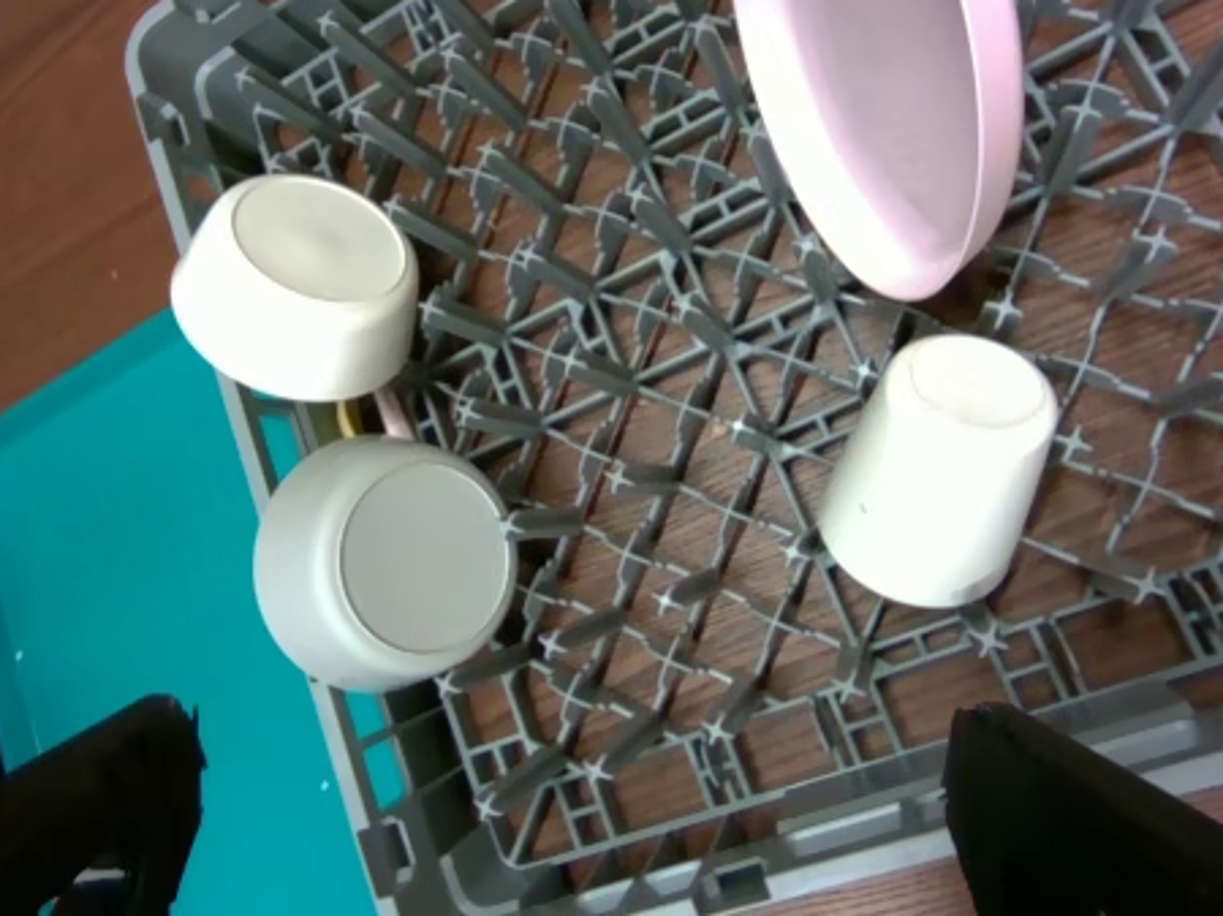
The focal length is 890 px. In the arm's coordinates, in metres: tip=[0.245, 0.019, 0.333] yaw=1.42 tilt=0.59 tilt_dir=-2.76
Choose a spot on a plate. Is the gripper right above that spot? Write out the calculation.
Plate: pixel (879, 101)
Spot straight below the gripper: (807, 551)
Offset right in the image: about 0.035 m
Offset up in the image: about 0.175 m
Image right, in the arm's axes = (cos(yaw), sin(yaw)) = (cos(1.42), sin(1.42)) = (0.150, 0.989)
Image up, in the arm's axes = (-sin(yaw), cos(yaw)) = (-0.989, 0.150)
Move = offset right * image right + offset up * image up = 0.035 * (0.150, 0.989) + 0.175 * (-0.989, 0.150) = (-0.168, 0.061) m
New position = tip + move = (0.245, 0.019) + (-0.168, 0.061) = (0.077, 0.080) m
Length of the move = sqrt((-0.168)^2 + 0.061^2) = 0.179 m
Lined up (within 0.02 m)? 0.179 >= 0.02, so no
